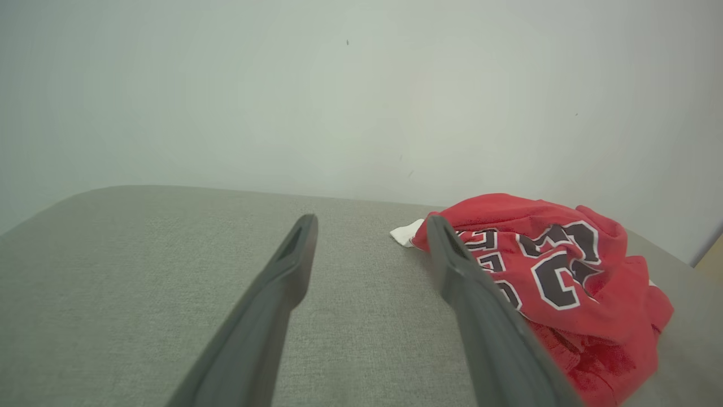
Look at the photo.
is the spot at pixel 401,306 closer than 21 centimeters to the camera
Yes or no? No.
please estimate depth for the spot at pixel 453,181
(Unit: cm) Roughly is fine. 68 centimeters.
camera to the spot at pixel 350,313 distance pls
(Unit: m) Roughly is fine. 0.24 meters.
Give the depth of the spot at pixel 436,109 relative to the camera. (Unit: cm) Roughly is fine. 60 centimeters.
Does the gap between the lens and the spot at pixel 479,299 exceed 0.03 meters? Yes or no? Yes.
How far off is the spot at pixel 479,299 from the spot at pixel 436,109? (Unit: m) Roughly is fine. 0.60 meters.
